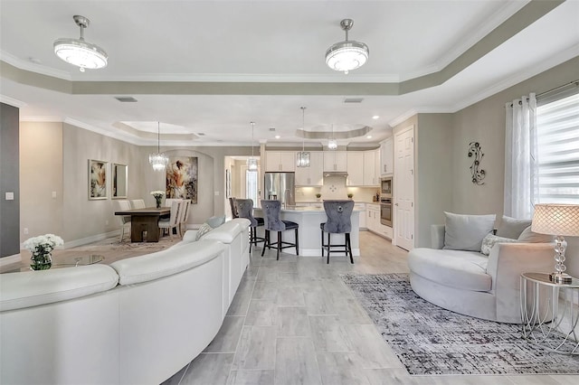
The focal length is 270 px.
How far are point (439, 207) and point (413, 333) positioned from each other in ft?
10.8

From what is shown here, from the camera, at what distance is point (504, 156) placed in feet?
12.4

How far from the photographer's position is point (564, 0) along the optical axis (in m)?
2.13

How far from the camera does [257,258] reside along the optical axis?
4.79 m

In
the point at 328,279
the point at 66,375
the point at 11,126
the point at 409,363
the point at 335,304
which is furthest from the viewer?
the point at 11,126

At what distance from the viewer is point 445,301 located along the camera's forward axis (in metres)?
2.74

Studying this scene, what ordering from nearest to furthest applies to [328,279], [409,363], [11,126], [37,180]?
[409,363]
[328,279]
[11,126]
[37,180]

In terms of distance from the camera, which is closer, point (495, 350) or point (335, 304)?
point (495, 350)

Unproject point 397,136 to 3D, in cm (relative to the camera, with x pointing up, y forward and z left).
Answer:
(124, 586, -237)

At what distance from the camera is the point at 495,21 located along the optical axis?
2729mm

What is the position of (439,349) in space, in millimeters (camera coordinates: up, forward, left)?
(-1208, 2059, -1153)

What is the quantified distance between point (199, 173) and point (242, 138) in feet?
6.87

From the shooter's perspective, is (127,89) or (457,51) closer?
(457,51)

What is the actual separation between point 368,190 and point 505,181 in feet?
16.5

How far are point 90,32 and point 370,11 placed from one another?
3028mm

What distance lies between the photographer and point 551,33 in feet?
8.36

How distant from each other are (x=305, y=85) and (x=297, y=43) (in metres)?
0.96

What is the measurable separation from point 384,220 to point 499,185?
3089mm

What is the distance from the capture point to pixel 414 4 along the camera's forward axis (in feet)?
8.28

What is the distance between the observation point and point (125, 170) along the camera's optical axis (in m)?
7.71

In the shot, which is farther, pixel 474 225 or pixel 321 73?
pixel 321 73

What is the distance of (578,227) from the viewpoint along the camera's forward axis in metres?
1.96

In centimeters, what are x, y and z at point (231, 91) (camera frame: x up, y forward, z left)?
(155, 411, 90)
